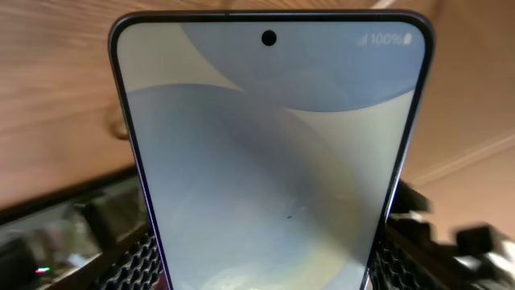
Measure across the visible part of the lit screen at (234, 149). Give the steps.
Real span ≈ 7.3 cm
Opposite edges: (132, 150), (406, 149)
Span in the image = √((406 − 132)² + (150 − 149)²) = 274 px
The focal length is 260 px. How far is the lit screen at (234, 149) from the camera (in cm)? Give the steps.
Distance from the camera = focal length × real span ÷ span in the image = 260 × 7.3 ÷ 274 = 6.9 cm
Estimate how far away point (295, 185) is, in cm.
7.4
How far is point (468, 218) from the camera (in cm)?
82.1
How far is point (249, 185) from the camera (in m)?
0.07
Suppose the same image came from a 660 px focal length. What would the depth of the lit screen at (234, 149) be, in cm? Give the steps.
Distance from the camera = focal length × real span ÷ span in the image = 660 × 7.3 ÷ 274 = 17.6 cm
